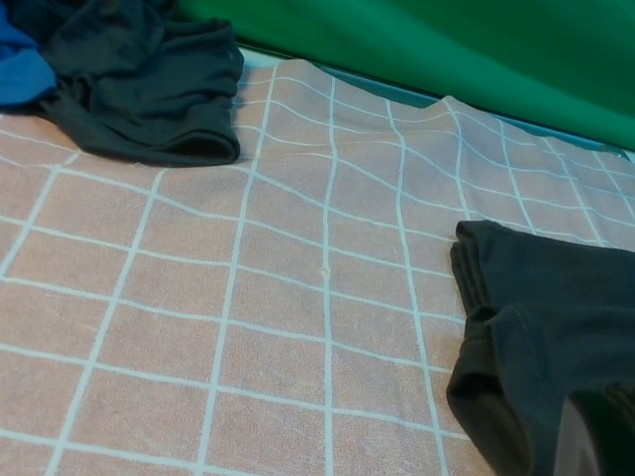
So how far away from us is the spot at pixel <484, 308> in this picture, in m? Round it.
~0.38 m
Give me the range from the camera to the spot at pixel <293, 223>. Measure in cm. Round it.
~41 cm
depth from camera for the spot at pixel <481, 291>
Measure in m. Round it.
~0.39 m
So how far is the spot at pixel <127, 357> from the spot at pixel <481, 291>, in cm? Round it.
~19 cm
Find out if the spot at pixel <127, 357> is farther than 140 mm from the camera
Yes
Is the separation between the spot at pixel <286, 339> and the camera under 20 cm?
No
